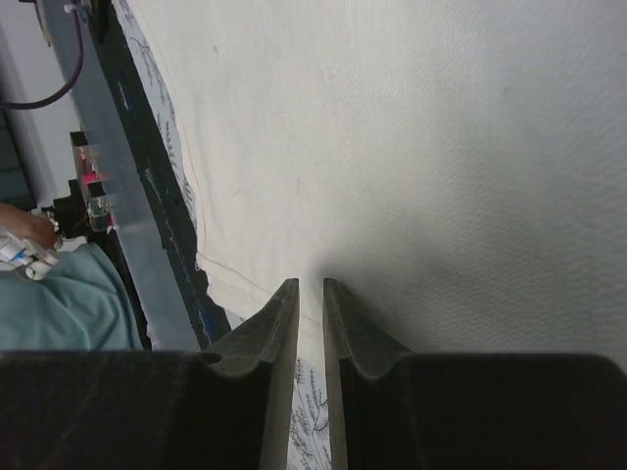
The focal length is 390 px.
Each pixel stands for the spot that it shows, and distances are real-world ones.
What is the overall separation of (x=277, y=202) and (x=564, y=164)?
111 millimetres

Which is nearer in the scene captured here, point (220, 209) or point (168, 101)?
point (220, 209)

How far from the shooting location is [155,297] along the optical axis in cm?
57.1

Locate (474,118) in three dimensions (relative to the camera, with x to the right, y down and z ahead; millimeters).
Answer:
(37, -28, 88)

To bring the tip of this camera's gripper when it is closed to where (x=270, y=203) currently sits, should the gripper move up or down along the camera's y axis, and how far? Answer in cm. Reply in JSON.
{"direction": "up", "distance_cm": 3.5}

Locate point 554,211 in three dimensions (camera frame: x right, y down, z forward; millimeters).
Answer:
(50, -6, 80)

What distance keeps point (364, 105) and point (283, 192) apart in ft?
0.193

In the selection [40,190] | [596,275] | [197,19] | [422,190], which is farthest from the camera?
[40,190]

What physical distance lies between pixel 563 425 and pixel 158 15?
0.265 meters

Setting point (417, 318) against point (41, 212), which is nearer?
point (417, 318)

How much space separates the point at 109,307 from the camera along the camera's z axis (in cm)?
97.1

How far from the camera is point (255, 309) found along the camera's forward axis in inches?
8.74

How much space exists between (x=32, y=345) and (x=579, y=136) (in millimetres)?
1118

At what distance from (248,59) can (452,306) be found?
121 millimetres

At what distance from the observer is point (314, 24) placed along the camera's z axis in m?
0.118

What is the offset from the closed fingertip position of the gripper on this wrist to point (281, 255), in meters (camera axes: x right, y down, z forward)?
(-0.013, -0.012, 0.028)

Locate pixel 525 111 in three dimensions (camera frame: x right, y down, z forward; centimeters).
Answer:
(4.4, -2.6, 7.9)

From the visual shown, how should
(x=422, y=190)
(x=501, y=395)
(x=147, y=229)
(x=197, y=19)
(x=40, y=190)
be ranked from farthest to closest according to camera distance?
(x=40, y=190) > (x=147, y=229) > (x=197, y=19) > (x=422, y=190) > (x=501, y=395)

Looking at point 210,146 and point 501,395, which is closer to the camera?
point 501,395

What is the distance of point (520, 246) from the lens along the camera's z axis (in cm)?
8.8

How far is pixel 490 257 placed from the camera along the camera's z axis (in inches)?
3.74

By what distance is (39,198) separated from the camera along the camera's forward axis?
6.436ft

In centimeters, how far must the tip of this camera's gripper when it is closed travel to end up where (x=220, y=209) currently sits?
9.7

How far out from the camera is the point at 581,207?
75mm

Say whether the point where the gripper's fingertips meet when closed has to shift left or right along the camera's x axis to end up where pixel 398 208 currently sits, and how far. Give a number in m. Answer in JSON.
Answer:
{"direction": "right", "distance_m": 0.026}

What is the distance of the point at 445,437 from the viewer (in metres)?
0.029

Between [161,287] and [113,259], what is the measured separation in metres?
0.587
